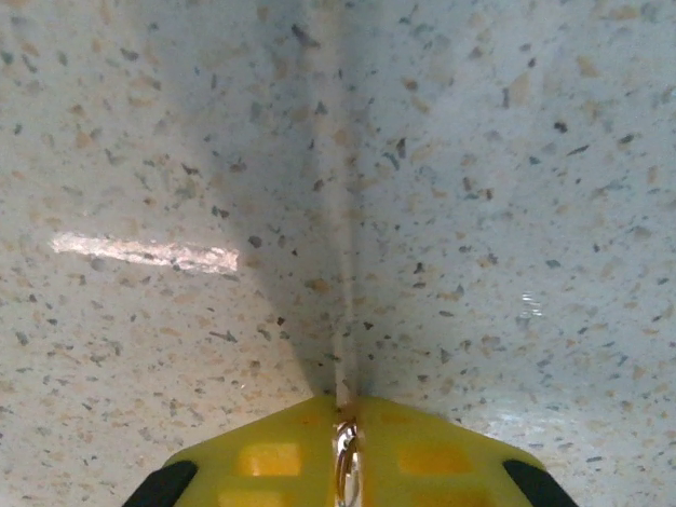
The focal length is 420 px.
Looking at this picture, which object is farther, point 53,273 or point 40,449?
point 40,449

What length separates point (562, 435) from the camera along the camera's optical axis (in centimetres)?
9.6

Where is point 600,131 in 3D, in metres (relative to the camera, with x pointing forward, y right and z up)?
(0.064, 0.040, 0.019)

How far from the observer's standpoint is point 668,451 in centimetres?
9.7

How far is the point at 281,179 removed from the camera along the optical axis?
0.228ft

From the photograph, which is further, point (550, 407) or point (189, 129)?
point (550, 407)

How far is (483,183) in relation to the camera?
69mm

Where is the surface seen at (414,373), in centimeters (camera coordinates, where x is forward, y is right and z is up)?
(8.8, 1.6, -2.5)

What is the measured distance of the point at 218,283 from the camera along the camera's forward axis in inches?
3.11

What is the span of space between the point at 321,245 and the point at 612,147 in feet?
0.162

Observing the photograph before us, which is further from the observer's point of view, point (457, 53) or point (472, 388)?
point (472, 388)

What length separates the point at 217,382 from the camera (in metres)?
0.091

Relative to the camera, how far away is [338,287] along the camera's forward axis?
0.258 ft

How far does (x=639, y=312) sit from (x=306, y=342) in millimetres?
65

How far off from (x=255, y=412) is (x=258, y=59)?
0.073 meters

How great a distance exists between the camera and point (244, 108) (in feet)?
0.211

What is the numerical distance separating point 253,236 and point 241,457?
37mm
